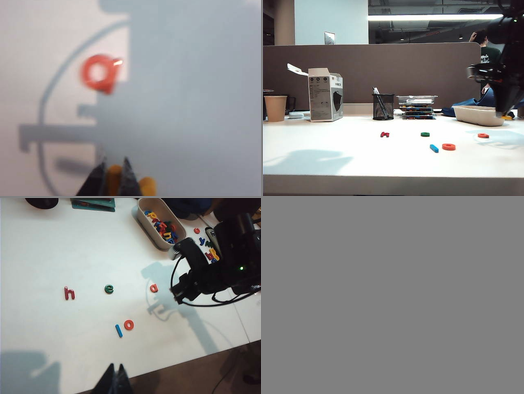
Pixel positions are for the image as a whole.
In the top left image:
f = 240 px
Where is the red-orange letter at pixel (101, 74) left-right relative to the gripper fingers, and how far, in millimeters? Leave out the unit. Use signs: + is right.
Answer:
-13
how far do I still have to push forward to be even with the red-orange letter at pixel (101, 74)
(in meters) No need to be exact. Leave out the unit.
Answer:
0.06
